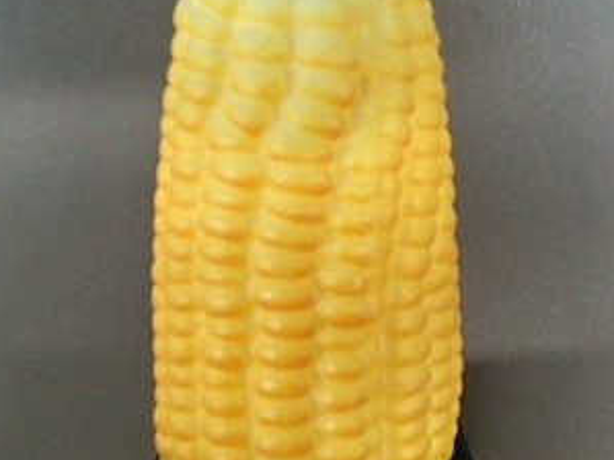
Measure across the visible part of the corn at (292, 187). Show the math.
Actual span ≈ 4.3 cm
Edge pixels: (157, 192), (453, 183)
Apparent span = √((453 − 157)² + (192 − 183)²) = 296 px
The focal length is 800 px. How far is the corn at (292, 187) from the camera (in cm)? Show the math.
Distance from the camera = focal length × actual span / apparent span = 800 × 4.3 / 296 = 11.6 cm
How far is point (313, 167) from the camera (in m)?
0.107
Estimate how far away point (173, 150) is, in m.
0.111
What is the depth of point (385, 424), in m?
0.116
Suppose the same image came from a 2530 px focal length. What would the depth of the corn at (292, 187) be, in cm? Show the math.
Distance from the camera = focal length × actual span / apparent span = 2530 × 4.3 / 296 = 36.8 cm
